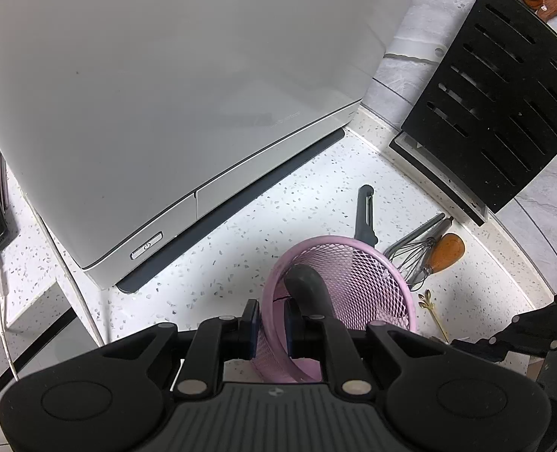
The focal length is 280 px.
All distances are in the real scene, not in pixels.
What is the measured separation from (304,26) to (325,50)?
4.7 cm

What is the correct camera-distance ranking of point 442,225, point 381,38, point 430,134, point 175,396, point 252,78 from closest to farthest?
1. point 175,396
2. point 252,78
3. point 381,38
4. point 430,134
5. point 442,225

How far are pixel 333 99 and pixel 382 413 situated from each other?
28.9 centimetres

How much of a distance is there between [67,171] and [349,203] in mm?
279

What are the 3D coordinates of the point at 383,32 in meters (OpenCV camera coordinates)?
(0.112, -0.208, 0.235)

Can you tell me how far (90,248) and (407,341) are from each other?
0.535 ft

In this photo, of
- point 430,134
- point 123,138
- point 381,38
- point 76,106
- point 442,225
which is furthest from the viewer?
point 442,225

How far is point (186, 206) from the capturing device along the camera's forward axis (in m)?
0.20

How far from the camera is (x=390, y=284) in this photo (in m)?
0.15

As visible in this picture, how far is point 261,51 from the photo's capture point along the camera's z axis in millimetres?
139

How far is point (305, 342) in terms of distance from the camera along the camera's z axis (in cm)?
9.6

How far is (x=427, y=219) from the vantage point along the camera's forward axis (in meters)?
0.34

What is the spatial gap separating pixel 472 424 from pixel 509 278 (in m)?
0.43

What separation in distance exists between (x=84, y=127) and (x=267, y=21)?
4.14 inches

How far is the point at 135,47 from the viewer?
0.08 m

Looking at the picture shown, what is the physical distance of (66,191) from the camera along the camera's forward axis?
10.0cm

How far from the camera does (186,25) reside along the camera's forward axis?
0.09 meters

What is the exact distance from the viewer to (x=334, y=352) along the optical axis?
74 millimetres

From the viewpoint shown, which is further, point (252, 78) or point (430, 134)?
point (430, 134)

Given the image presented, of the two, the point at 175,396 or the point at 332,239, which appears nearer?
the point at 175,396

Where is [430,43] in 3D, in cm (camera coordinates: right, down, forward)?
(18.4, -22.4, 25.3)

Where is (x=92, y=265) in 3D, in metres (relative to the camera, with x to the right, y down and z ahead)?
(-0.117, 0.024, 0.149)

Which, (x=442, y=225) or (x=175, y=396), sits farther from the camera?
(x=442, y=225)
